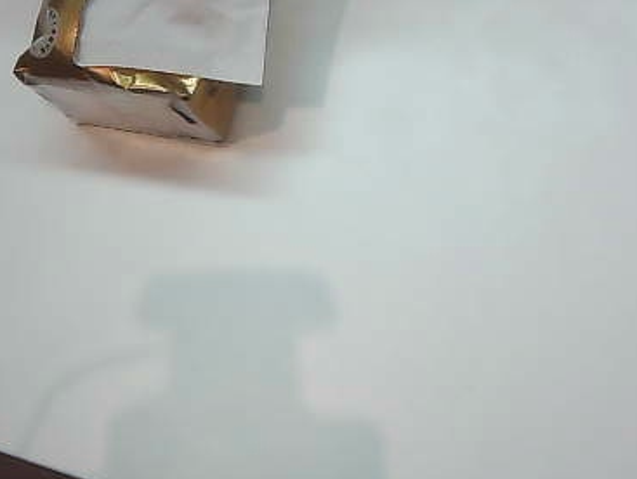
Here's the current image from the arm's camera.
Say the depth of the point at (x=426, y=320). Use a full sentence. The depth of the point at (x=426, y=320) is 33.5 cm.
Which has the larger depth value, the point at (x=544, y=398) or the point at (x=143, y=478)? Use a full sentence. Comparing how far the point at (x=544, y=398) and the point at (x=143, y=478) are from the camera, the farther is the point at (x=143, y=478).
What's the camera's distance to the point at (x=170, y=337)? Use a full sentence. From the look of it, the point at (x=170, y=337) is 37.9 cm from the camera.
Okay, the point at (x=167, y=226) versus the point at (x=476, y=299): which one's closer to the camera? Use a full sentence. Of the two, the point at (x=167, y=226) and the point at (x=476, y=299), the one nearest the camera is the point at (x=476, y=299).
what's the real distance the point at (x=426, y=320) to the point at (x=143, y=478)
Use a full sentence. Measured point to point, the point at (x=426, y=320) and the point at (x=143, y=478) are 15.2 cm apart.
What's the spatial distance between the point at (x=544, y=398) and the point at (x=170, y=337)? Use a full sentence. The direct distance between the point at (x=544, y=398) and the point at (x=170, y=337) works out to 17.6 cm.
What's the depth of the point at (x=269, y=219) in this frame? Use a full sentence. The point at (x=269, y=219) lies at roughly 37.7 cm from the camera.
